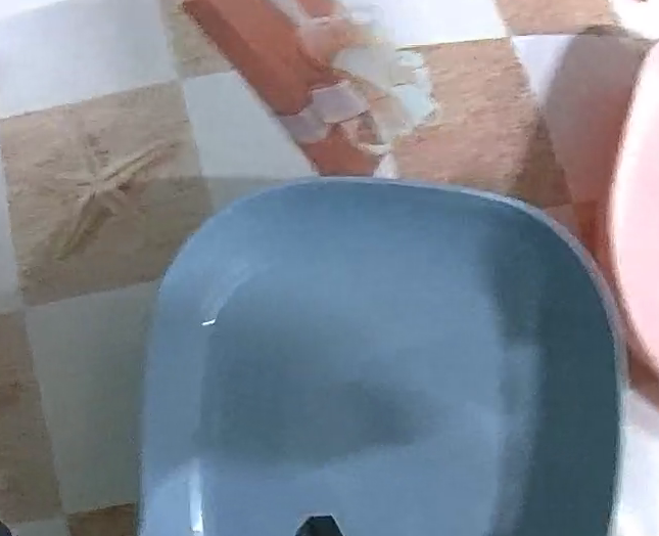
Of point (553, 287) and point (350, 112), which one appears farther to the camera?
point (350, 112)

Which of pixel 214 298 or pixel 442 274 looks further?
pixel 442 274

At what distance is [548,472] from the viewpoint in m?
0.181

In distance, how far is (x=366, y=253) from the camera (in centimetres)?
18.2

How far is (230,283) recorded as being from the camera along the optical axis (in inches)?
6.67

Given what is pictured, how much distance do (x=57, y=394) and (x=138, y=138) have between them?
0.085 metres

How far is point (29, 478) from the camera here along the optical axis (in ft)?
0.535

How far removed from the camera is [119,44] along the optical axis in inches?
7.73

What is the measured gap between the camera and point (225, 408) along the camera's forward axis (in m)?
0.169

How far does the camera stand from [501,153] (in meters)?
0.210

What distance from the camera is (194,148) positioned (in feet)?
0.636

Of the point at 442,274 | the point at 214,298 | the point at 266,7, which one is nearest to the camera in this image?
the point at 214,298

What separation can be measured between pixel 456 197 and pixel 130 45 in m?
0.117

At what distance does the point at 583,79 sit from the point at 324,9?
10.1 cm

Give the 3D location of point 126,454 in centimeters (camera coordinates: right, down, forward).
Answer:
(-5.9, 5.5, 17.1)

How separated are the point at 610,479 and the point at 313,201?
0.390 ft

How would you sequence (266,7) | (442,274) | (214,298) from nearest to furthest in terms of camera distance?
(214,298) → (442,274) → (266,7)

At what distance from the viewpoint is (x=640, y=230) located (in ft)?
0.701

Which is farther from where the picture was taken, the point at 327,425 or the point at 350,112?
the point at 350,112

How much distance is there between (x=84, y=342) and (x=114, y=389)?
0.017 m

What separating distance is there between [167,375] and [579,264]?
123 mm

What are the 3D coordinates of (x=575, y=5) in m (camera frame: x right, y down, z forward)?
(0.107, -0.108, 0.229)

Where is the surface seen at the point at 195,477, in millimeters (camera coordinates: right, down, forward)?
(-35, 56, 160)
